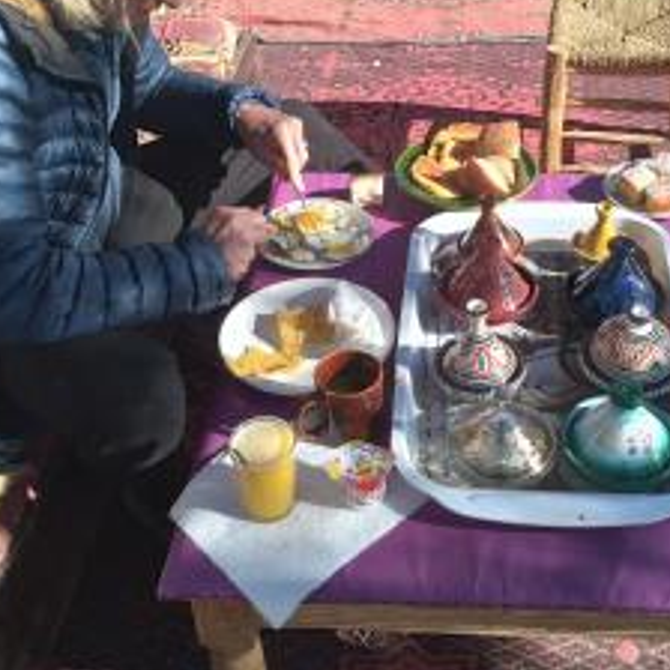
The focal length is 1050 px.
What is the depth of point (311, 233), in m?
2.502
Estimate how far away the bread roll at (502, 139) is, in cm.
271.0
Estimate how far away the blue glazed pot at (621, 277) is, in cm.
219.3
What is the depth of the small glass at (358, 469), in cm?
189.2
